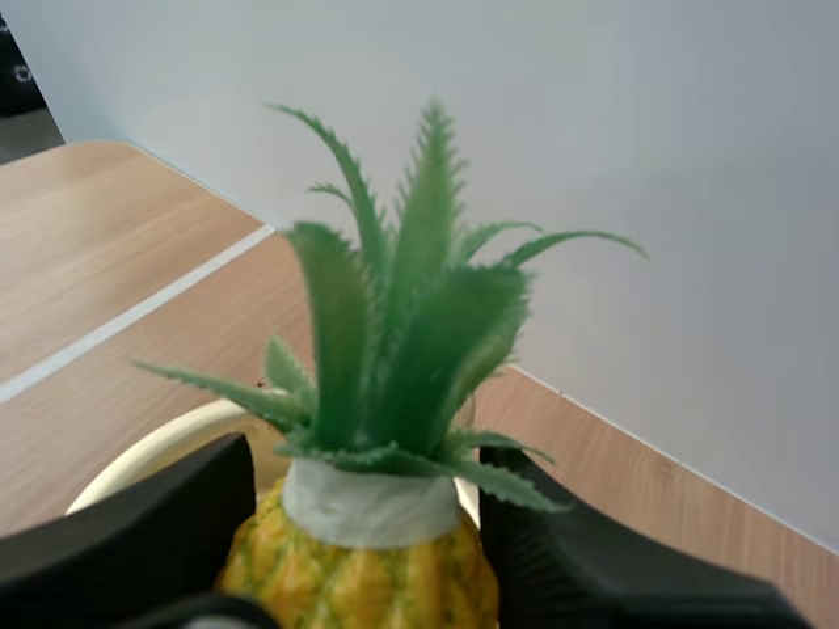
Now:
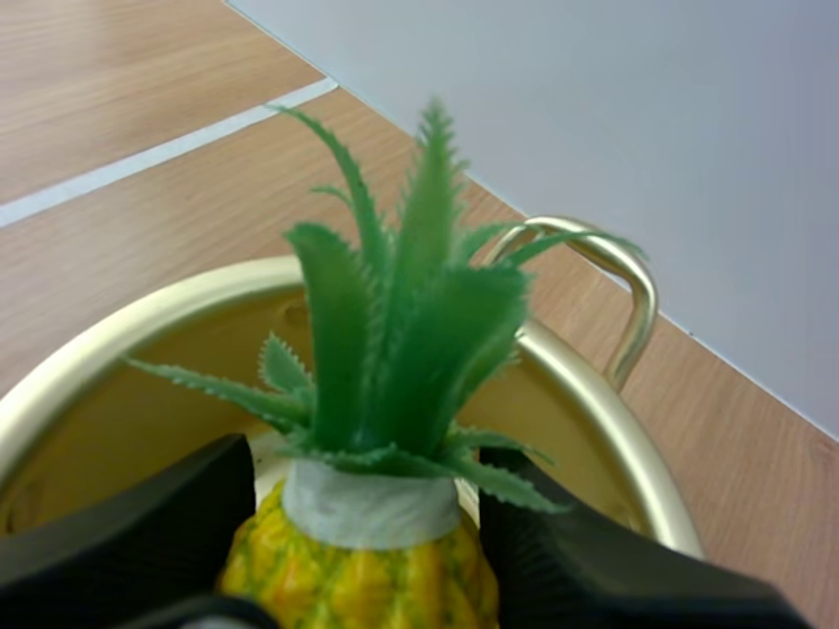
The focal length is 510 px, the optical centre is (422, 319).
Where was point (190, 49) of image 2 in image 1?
[156, 218]
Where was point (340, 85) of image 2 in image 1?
[276, 229]
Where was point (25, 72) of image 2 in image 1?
[32, 261]
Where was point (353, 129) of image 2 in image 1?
[288, 265]
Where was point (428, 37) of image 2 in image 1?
[332, 198]
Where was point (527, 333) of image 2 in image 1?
hidden
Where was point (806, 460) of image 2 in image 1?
[650, 479]
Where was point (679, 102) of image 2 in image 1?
[501, 240]
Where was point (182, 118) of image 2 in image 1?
[154, 278]
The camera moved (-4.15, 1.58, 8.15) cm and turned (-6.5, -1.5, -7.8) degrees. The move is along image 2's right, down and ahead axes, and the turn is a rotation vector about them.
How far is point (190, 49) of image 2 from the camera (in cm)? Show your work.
Same point in image 1: (156, 218)
Lens distortion: small
With the camera's turn undone = (156, 218) rotated by (6.5, 1.5, 7.8) degrees = (185, 123)
Shift in y = 123 - 49 = 74 px
Pixels from centre = 123 - 319 = -196 px
Depth = (focal length × move down - pixels from centre × move ahead) / shift = (510 × 1.58 - (-196) × 8.15) / 74 = (805.8 - (-1597.4)) / 74 = 2403.2 / 74 = 32.5 cm
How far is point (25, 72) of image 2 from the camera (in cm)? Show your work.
Same point in image 1: (32, 261)
Lens distortion: small
With the camera's turn undone = (32, 261) rotated by (6.5, 1.5, 7.8) degrees = (59, 151)
Shift in y = 151 - 72 = 79 px
Pixels from centre = 151 - 319 = -168 px
Depth = (focal length × move down - pixels from centre × move ahead) / shift = (510 × 1.58 - (-168) × 8.15) / 79 = (805.8 - (-1369.2)) / 79 = 2175 / 79 = 27.5 cm
